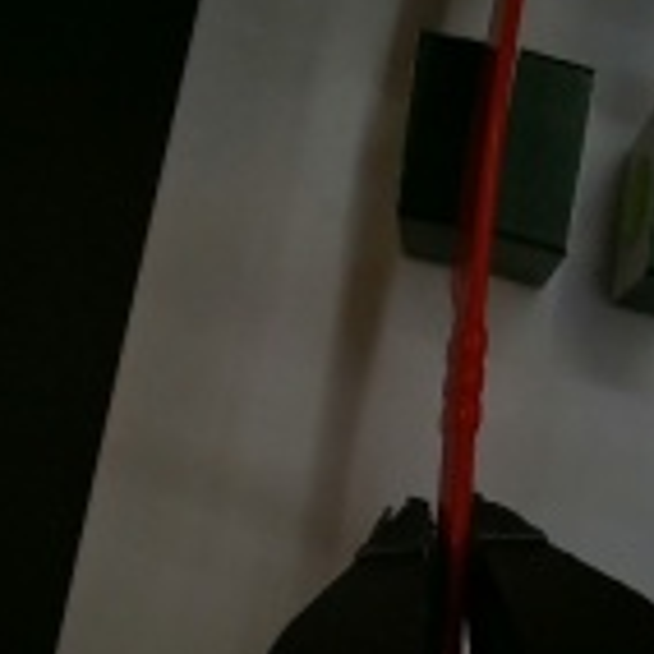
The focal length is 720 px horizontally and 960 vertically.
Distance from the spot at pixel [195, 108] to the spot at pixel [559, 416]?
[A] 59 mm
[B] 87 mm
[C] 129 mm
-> [C] 129 mm
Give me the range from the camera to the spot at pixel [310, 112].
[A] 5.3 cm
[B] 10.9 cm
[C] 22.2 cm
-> [C] 22.2 cm
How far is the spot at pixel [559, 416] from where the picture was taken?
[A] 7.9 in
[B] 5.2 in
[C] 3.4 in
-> [A] 7.9 in
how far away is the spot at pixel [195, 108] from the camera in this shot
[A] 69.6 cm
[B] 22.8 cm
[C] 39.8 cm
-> [B] 22.8 cm
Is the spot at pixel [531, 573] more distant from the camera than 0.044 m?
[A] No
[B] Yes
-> [B] Yes
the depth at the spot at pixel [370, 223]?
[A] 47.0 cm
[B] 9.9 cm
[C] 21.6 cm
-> [C] 21.6 cm
